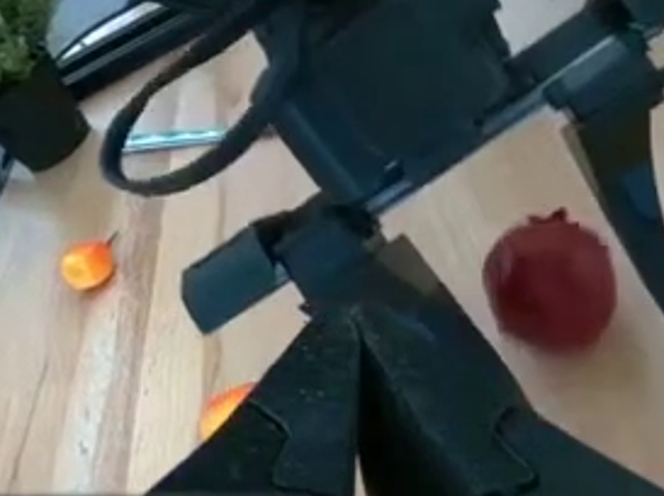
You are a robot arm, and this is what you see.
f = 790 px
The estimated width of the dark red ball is 0.045 m.
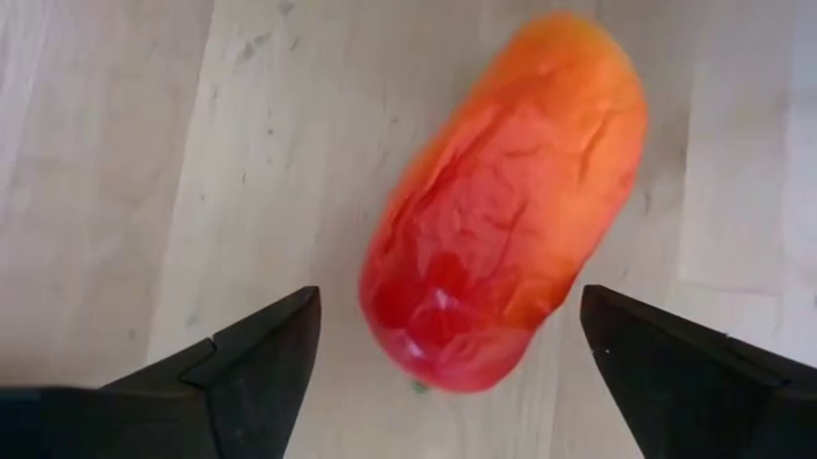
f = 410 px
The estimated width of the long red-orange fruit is 0.051 m.
